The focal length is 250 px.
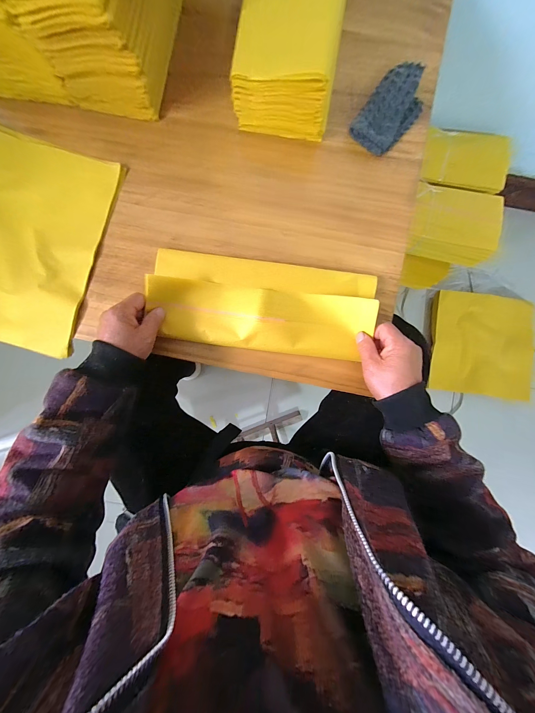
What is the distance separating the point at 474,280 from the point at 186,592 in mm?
1046

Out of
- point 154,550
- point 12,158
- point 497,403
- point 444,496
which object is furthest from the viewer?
point 497,403

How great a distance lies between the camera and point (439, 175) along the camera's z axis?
60.7cm

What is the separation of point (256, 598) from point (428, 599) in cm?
10.9

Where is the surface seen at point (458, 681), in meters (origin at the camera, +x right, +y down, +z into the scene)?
(0.080, 0.136, 0.105)

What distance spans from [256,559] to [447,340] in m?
0.836

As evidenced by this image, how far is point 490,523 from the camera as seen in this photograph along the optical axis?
0.826ft

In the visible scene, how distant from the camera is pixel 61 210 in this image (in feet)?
1.231

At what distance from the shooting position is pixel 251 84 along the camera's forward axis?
0.314 m

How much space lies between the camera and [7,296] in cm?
36.4

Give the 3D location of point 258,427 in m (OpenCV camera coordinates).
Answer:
(-0.028, 0.232, 0.822)

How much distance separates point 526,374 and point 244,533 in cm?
96.0

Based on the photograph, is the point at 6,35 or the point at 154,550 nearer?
the point at 154,550

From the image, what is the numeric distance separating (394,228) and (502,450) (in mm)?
1418

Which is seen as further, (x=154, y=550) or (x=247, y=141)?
(x=247, y=141)

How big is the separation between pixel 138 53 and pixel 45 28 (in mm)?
97

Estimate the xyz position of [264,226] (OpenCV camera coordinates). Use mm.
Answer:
(-4, -197, 380)

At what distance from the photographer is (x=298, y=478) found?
0.964 ft

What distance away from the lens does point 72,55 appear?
1.012 feet

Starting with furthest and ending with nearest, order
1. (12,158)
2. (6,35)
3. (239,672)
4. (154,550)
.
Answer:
(12,158), (6,35), (154,550), (239,672)

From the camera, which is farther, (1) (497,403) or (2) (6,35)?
(1) (497,403)

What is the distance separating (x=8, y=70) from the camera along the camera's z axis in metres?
0.343

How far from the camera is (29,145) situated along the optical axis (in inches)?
14.82
